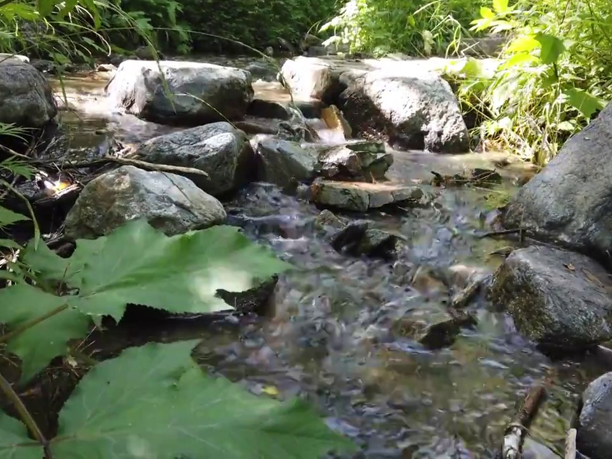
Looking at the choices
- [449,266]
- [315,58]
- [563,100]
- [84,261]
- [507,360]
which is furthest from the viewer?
[315,58]

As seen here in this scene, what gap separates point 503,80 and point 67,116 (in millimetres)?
3703

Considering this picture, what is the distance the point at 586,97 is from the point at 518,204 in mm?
1132

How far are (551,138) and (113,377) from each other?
15.0ft

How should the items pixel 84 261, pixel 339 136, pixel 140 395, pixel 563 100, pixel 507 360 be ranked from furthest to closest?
1. pixel 339 136
2. pixel 563 100
3. pixel 507 360
4. pixel 84 261
5. pixel 140 395

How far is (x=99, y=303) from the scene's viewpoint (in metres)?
0.68

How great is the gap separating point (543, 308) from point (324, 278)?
3.62ft

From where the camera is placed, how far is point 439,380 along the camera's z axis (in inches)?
88.6

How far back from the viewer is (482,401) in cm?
214

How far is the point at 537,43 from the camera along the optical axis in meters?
4.41

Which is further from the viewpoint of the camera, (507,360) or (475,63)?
(475,63)

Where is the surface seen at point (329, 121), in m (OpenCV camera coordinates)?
(0.24, -1.07, 5.47)

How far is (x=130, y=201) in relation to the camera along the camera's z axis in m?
2.75

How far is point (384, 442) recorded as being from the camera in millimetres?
1909

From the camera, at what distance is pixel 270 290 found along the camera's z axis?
108 inches

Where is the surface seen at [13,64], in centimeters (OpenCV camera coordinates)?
(-203, -115, 390)

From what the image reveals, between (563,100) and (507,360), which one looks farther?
(563,100)

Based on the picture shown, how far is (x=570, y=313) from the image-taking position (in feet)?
8.21

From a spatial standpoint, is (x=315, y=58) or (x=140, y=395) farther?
(x=315, y=58)

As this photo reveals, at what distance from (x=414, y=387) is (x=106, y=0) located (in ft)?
5.64

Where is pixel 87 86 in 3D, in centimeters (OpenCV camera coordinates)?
(-224, -147, 574)

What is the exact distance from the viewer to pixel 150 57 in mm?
7513

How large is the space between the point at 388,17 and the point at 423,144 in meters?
3.54
